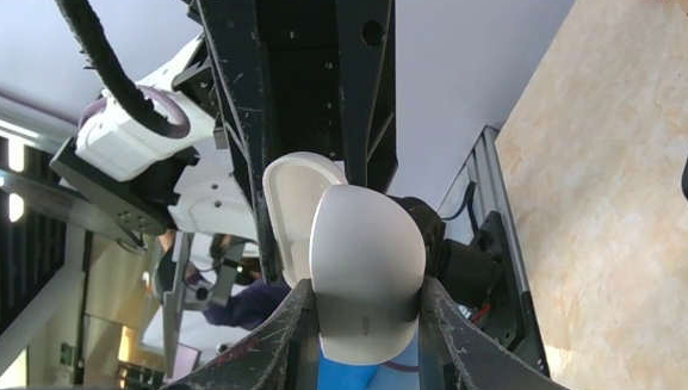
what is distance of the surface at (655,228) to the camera 32.6 centimetres
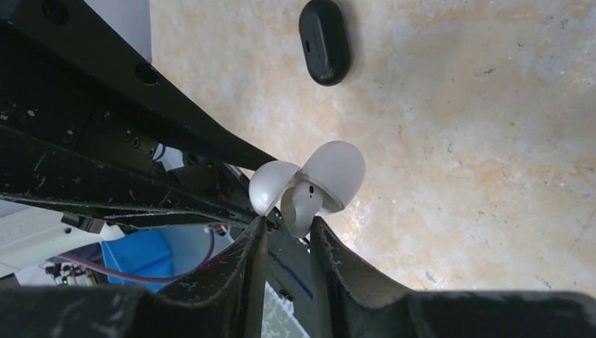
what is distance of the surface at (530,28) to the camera 17.6 centimetres
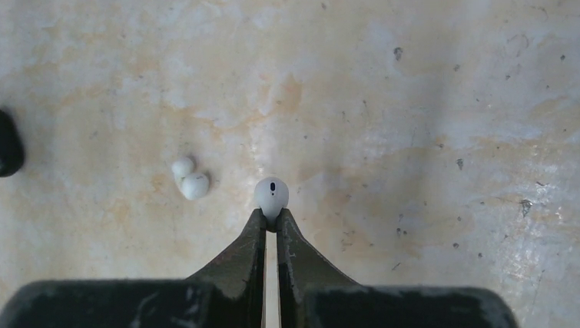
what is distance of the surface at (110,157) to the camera 24.5 centimetres
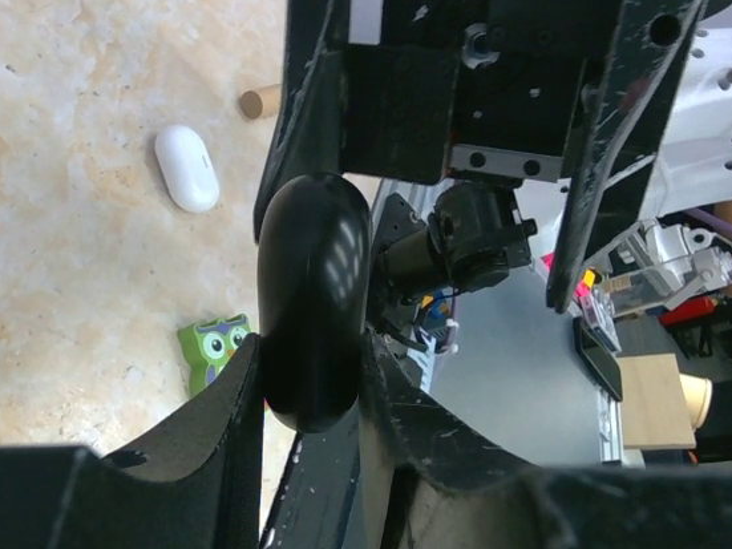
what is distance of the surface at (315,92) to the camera 17.9 centimetres
